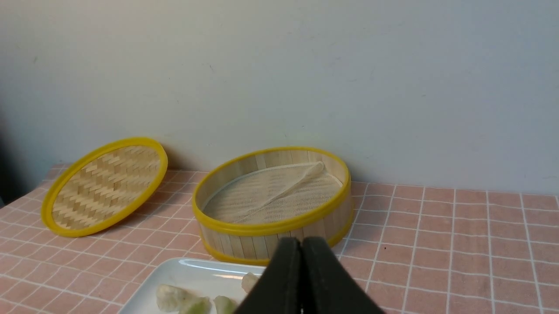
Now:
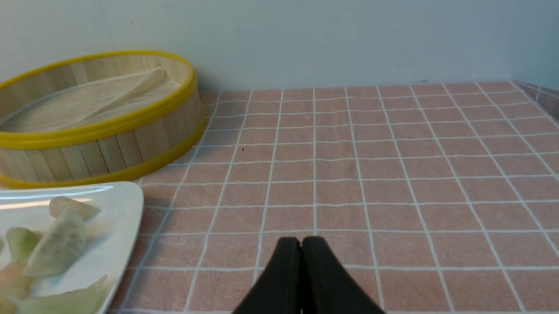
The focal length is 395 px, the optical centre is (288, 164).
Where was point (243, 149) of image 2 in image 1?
[385, 247]
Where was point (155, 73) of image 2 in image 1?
[316, 167]
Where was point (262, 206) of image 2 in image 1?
[399, 311]
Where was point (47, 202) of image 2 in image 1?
[240, 277]
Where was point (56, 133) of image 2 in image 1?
[251, 226]
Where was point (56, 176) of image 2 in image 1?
[245, 255]
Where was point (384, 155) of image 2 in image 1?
[520, 277]
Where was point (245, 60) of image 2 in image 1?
[392, 160]
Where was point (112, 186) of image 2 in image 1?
hidden
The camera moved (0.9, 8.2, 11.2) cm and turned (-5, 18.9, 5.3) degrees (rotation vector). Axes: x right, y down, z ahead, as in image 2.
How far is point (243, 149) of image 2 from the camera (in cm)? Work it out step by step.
In image 1: (385, 247)
Lens distortion: small
Corrected for the turn = (385, 247) rotated by (5, -18.9, -5.3) degrees = (258, 207)
Parallax in y = 207 − 149 = 58 px
Pixels from centre = 207 − 164 = 43 px
Depth = (focal length × move down − pixels from centre × move ahead) ÷ parallax = (395 × 8.2 − 43 × 11.2) ÷ 58 = (3239 − 481.6) ÷ 58 = 2757.4 ÷ 58 = 47.5 cm
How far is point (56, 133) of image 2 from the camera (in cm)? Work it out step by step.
In image 1: (251, 226)
Lens distortion: small
Corrected for the turn = (251, 226) rotated by (5, -18.9, -5.3) degrees = (116, 204)
Parallax in y = 204 − 133 = 71 px
Pixels from centre = 204 − 164 = 40 px
Depth = (focal length × move down − pixels from centre × move ahead) ÷ parallax = (395 × 8.2 − 40 × 11.2) ÷ 71 = (3239 − 448) ÷ 71 = 2791 ÷ 71 = 39.3 cm
